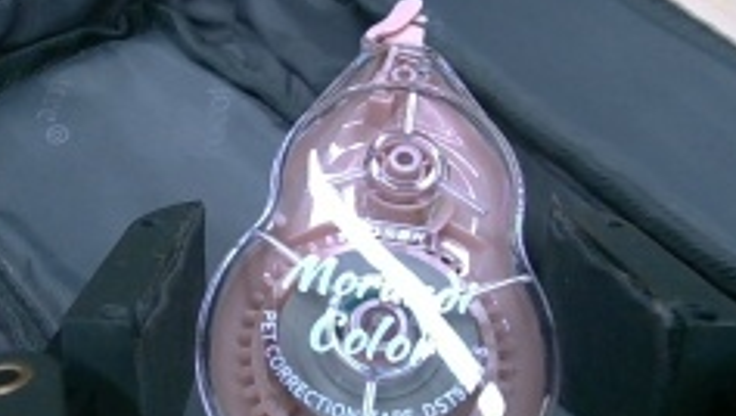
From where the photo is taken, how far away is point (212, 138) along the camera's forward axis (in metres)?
0.20

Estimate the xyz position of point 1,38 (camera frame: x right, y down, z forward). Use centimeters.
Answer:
(-10.6, -4.9, 18.7)

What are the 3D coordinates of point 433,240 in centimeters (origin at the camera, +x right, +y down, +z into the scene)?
(0.8, 0.4, 8.4)

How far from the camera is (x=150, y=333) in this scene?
70 millimetres

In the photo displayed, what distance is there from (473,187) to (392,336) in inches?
0.96

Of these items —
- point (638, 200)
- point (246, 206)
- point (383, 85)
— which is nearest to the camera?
point (383, 85)

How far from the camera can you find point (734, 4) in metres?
0.24

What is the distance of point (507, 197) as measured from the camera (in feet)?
0.31

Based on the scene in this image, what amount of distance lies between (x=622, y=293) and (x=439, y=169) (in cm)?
2.6

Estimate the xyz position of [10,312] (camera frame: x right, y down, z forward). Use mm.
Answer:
(-86, 25, 156)

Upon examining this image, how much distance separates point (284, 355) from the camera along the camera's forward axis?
0.08 m

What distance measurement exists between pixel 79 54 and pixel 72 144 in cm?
3.4

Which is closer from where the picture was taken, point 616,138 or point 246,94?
point 616,138

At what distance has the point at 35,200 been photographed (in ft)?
0.59

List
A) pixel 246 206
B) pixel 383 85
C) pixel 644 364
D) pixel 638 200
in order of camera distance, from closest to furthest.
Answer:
pixel 644 364, pixel 383 85, pixel 638 200, pixel 246 206

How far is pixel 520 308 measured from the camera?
8.4cm

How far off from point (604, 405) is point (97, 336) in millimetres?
58

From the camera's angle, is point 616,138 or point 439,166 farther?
point 616,138

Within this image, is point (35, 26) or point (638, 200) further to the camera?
point (35, 26)

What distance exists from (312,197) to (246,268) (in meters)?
0.01

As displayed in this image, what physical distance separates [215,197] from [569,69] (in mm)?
102

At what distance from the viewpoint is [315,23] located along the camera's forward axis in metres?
0.20

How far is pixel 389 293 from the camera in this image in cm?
7.9
